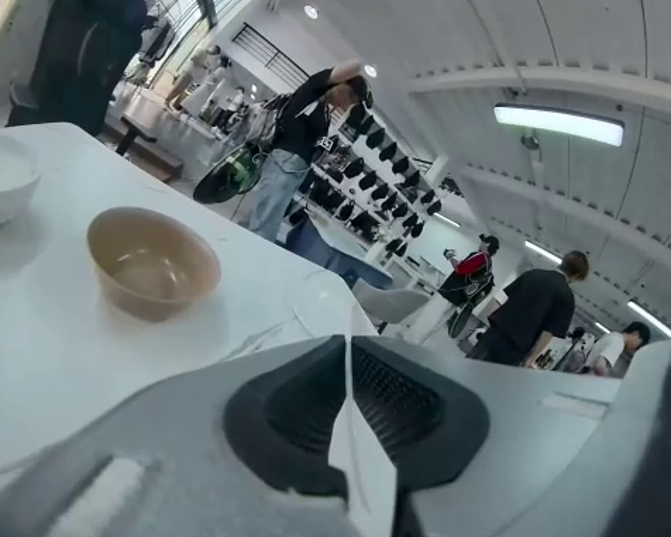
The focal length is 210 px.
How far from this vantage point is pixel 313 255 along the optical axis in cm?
141.6

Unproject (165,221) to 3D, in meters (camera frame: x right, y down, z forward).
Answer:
(-0.174, -0.041, 0.182)

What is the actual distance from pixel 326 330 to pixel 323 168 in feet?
6.650

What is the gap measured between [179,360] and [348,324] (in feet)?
0.917

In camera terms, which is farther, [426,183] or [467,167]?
[467,167]

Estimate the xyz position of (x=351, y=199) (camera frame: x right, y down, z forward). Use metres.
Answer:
(0.185, -0.790, 2.332)

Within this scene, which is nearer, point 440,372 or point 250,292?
point 440,372

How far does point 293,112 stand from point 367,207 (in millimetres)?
1683

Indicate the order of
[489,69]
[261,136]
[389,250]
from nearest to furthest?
1. [261,136]
2. [489,69]
3. [389,250]

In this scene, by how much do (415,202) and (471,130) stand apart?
1.420m

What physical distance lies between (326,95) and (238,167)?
616 millimetres

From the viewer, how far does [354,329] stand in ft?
1.244

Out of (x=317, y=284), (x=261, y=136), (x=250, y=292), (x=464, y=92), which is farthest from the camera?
(x=464, y=92)

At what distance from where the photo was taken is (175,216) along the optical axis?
0.275 metres

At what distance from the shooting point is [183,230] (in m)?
0.194

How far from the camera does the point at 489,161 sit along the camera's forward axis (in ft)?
8.869

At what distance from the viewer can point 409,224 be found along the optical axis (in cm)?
294.9

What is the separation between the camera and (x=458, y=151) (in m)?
3.084

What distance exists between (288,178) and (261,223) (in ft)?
0.956

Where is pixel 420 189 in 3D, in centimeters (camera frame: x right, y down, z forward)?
(124.4, -112.5, 279.3)

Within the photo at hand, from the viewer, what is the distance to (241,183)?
104.4 centimetres

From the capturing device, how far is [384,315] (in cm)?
123.2

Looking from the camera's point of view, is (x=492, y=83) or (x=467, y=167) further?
(x=467, y=167)
